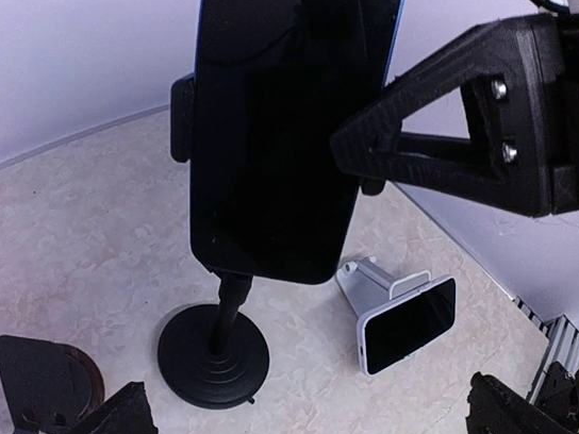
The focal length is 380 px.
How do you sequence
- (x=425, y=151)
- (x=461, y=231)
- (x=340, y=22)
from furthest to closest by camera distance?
(x=461, y=231), (x=425, y=151), (x=340, y=22)

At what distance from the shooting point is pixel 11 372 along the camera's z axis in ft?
0.739

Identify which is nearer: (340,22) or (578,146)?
(578,146)

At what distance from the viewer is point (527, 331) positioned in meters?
0.495

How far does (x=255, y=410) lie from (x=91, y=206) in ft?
1.023

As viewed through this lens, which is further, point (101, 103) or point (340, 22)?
point (101, 103)

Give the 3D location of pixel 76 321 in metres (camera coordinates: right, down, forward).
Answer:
(-0.222, 0.108, 0.338)

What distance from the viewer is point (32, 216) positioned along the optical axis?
0.395 metres

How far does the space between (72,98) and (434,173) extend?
21.21 inches

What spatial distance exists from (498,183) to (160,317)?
0.353 metres

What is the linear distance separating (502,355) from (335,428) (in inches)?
11.08

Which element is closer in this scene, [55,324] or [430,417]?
[55,324]

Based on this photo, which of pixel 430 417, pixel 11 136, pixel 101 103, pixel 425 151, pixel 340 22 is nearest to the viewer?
pixel 340 22

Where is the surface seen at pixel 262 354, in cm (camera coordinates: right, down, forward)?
(-2.8, 14.0, 36.5)

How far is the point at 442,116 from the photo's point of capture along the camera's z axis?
0.590 meters

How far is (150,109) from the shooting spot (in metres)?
0.597

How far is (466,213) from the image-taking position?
62.8 centimetres

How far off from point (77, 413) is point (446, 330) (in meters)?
0.404

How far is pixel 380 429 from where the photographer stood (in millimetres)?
352

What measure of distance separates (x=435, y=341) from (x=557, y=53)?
43.0 cm

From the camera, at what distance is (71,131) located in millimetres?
516

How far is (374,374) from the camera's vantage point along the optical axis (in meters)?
0.394

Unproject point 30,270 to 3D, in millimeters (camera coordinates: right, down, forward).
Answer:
(-294, 60, 353)
